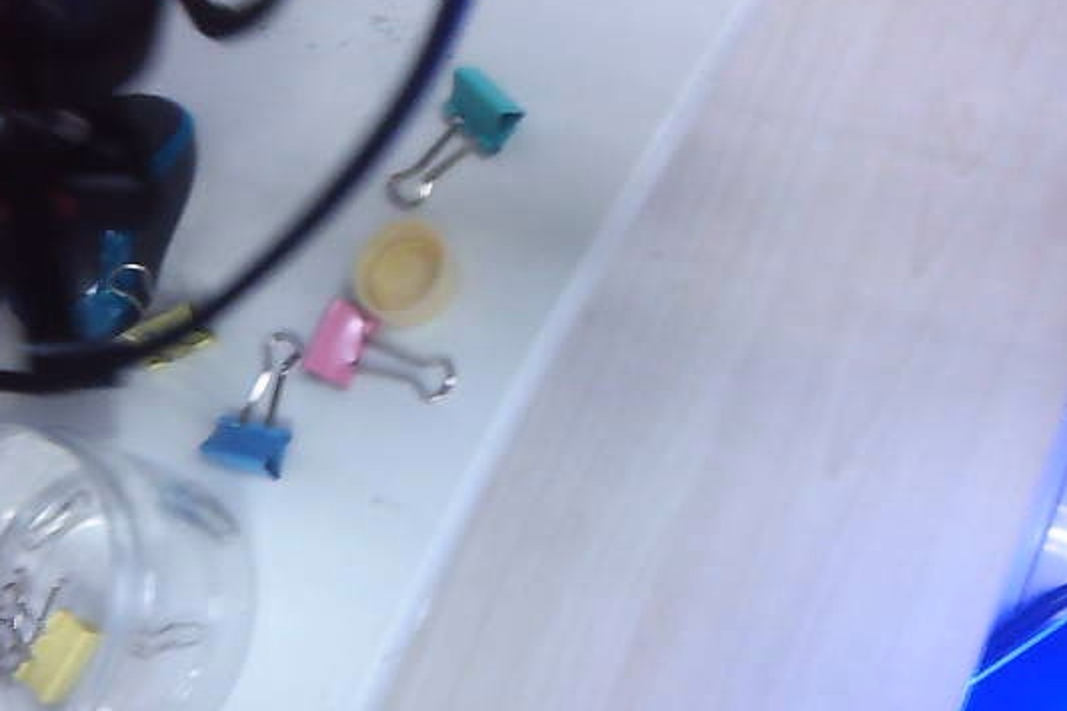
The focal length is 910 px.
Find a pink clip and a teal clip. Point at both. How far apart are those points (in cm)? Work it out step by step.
Pink clip: at (333, 357), depth ≈ 29.2 cm
Teal clip: at (479, 111), depth ≈ 29.7 cm
Gap across the image ≈ 9.3 cm
Depth gap = 29.7 - 29.2 = 0.5 cm
Distance = √(gap across the image² + depth gap²) = √(9.3² + 0.5²) = 9.3 cm
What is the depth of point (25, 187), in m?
0.185
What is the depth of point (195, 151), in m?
0.335
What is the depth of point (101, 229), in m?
0.201
